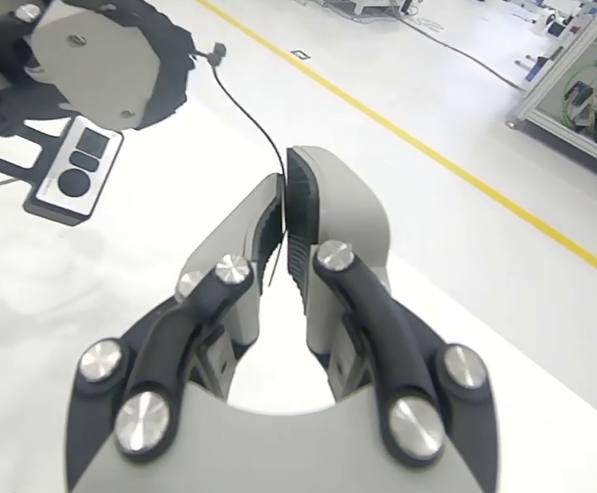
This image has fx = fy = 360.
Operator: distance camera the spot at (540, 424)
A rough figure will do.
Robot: 387 millimetres.
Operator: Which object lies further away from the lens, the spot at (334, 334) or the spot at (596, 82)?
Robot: The spot at (596, 82).
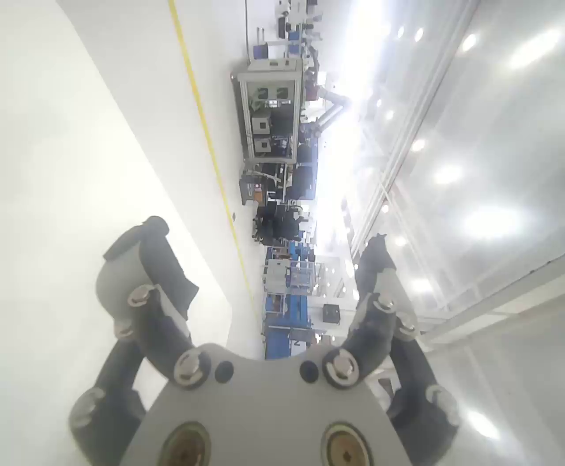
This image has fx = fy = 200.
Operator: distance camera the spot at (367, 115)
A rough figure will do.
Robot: 5529 millimetres.
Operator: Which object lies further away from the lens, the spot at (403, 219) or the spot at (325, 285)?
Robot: The spot at (325, 285).
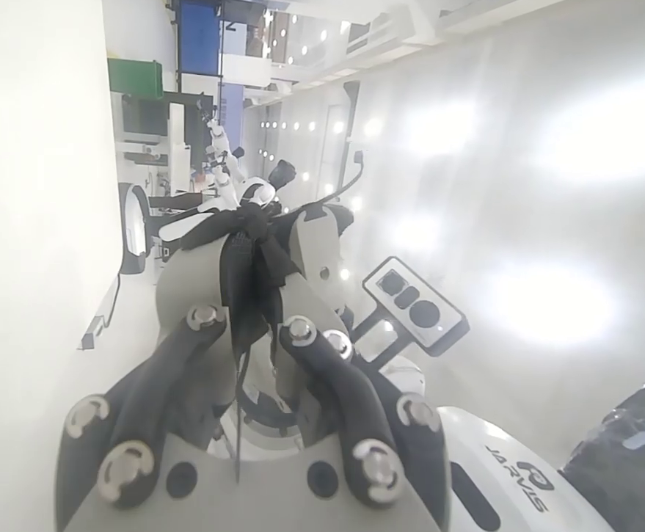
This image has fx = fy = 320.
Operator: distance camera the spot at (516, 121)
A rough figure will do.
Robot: 3968 millimetres.
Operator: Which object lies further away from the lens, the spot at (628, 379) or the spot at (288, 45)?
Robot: The spot at (288, 45).
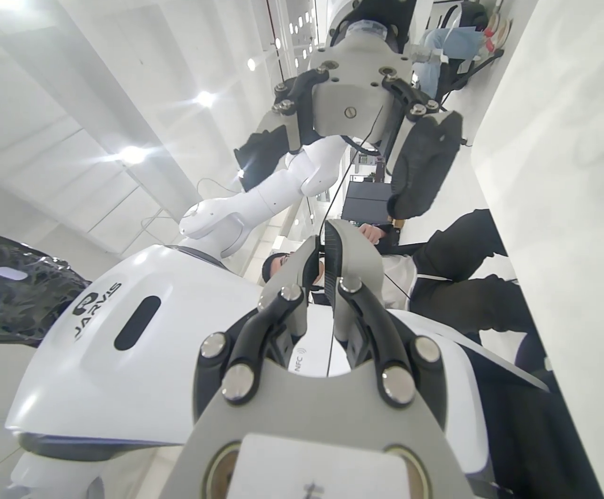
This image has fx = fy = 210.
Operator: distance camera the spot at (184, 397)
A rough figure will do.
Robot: 261 millimetres.
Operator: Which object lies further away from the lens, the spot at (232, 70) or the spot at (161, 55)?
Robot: The spot at (232, 70).
